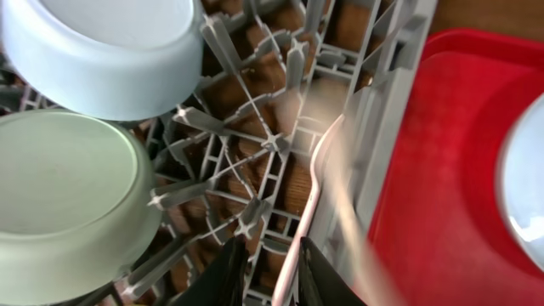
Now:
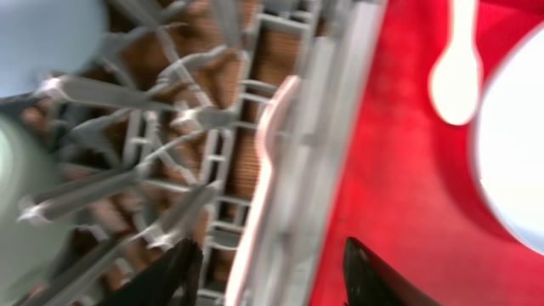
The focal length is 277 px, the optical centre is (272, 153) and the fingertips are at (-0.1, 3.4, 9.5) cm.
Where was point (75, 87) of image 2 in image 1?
[191, 115]
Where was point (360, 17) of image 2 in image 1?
[398, 77]
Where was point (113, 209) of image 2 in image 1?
[180, 214]
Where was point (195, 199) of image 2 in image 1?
[254, 210]
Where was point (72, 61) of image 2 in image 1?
[180, 96]
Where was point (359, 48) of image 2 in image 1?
[398, 99]
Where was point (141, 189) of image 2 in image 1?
[208, 199]
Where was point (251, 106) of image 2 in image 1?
[302, 137]
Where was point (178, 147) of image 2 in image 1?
[241, 167]
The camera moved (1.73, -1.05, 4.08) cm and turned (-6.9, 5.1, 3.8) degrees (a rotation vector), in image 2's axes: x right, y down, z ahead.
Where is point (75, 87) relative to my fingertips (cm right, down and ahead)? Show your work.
Same point in image 1: (191, 115)
Lens distortion: small
With the camera's turn undone = (191, 115) rotated by (6.9, -5.1, -3.8) degrees = (157, 85)
Disparity in x = 157 - 75 = 82 px
Pixels from centre = 157 - 272 = -115 px
Depth = (focal length * move right - pixels from centre * move ahead) / disparity = (277 * 1.73 - (-115) * 4.08) / 82 = (479.21 - (-469.2)) / 82 = 948.41 / 82 = 11.6 cm
Right of the camera ~ -8.4 cm
Down from the camera ~ -2.8 cm
Offset = (right, down, depth) - fingertips = (-8.4, -2.8, 11.6) - (-0.1, 3.4, 9.5) = (-8.3, -6.2, 2.1) cm
Between the fingers? no
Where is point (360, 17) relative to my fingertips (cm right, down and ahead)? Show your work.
Same point in image 1: (398, 77)
Lens distortion: small
With the camera's turn undone = (398, 77) rotated by (6.9, -5.1, -3.8) degrees = (368, 36)
Disparity in y = 36 - 17 = 19 px
Pixels from centre = 36 - 153 = -117 px
Depth = (focal length * move down - pixels from centre * move ahead) / disparity = (277 * (-1.05) - (-117) * 4.08) / 19 = (-290.85 - (-477.36)) / 19 = 186.51 / 19 = 9.8 cm
Right of the camera = (x - centre x) * depth / focal length = (360 - 272) * 9.8 / 277 = 3.1 cm
Down from the camera = (y - centre y) * depth / focal length = (17 - 153) * 9.8 / 277 = -4.8 cm
Offset = (right, down, depth) - fingertips = (3.1, -4.8, 9.8) - (-0.1, 3.4, 9.5) = (3.2, -8.2, 0.3) cm
Between the fingers? no
